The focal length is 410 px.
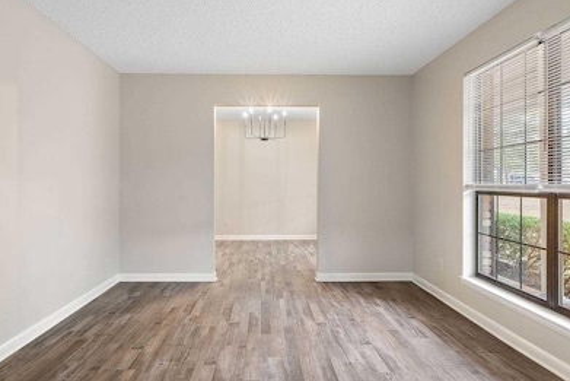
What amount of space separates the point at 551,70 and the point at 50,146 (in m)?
4.02

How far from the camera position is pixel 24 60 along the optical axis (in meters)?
3.11

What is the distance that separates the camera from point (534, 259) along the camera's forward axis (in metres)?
3.32

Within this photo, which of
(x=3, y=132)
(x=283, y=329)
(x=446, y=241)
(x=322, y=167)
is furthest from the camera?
(x=322, y=167)

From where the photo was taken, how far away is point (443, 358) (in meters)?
3.03

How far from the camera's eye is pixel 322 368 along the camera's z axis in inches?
112

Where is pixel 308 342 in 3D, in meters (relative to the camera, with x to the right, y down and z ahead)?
(0.18, 1.21, 3.32)

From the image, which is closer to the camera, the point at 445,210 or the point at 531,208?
the point at 531,208

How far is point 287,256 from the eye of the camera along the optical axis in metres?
7.35

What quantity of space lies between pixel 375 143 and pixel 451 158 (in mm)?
1251

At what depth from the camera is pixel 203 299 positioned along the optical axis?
4.50m

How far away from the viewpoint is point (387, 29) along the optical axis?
12.4ft

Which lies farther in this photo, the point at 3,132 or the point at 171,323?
the point at 171,323

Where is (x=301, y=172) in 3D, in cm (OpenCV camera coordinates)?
(35, -41, 948)

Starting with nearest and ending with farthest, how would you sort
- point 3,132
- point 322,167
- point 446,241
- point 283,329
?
point 3,132 < point 283,329 < point 446,241 < point 322,167

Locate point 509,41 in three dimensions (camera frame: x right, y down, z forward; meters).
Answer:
(1.78, -1.18, 3.30)

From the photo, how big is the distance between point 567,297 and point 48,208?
4.16 metres

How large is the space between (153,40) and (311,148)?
5871 millimetres

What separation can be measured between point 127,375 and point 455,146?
3611 mm

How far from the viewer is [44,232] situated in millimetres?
3477

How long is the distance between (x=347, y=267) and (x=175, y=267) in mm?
2268

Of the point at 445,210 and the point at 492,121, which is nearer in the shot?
the point at 492,121

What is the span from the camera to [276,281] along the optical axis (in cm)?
545
